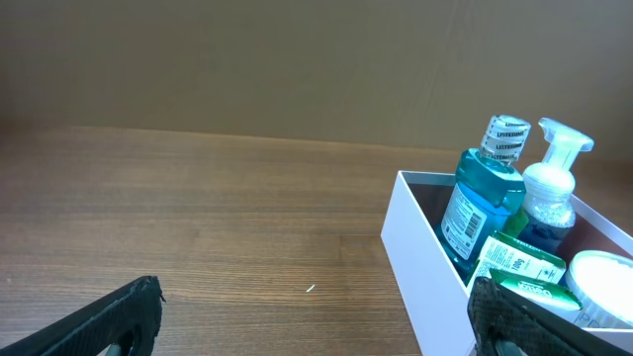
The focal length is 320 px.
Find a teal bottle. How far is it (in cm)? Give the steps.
Location: (489, 191)
Edge pixels: (455, 186), (519, 208)
Size in pixels = √((519 - 455)² + (208 - 186)²) = 68 px
True size ≈ 5.9 cm
Distance from the camera = focal length × true size / size in pixels = 320 × 5.9 / 68 = 27.8 cm
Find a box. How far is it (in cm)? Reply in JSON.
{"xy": [431, 287], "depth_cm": 25.5}
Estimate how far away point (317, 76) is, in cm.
56.3
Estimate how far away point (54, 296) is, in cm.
27.6
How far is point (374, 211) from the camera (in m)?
0.439
